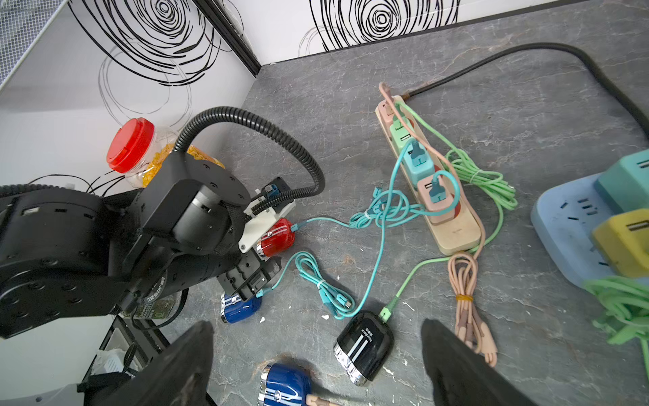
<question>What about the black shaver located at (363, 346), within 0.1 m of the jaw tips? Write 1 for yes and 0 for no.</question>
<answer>0</answer>
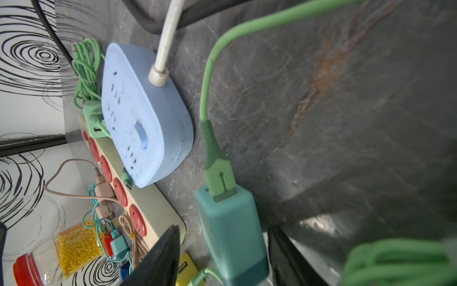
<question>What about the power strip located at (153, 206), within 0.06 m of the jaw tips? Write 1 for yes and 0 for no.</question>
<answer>0</answer>
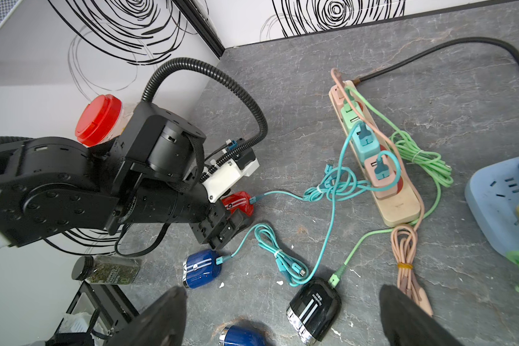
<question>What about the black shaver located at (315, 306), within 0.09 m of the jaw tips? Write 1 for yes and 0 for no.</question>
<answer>0</answer>
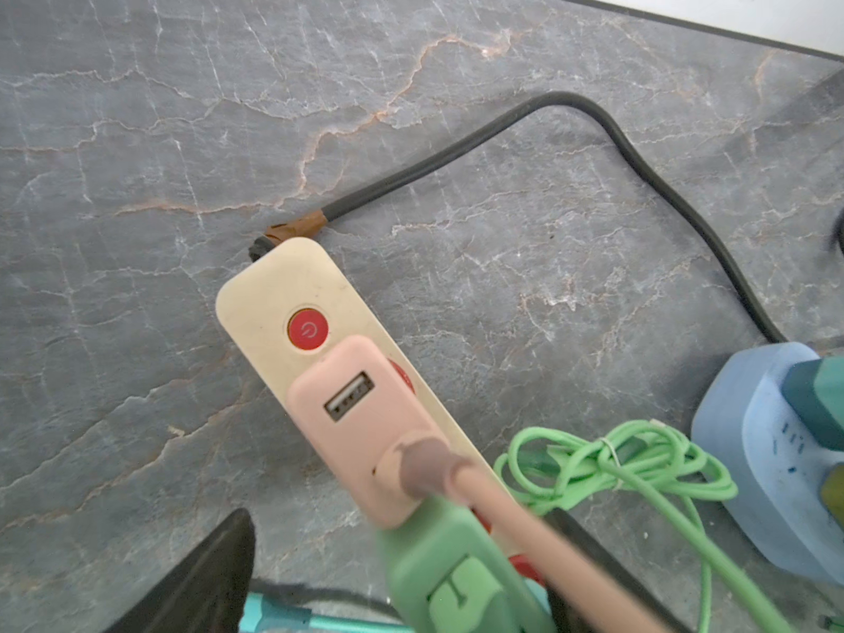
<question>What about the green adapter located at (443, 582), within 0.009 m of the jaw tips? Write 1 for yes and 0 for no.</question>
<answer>0</answer>
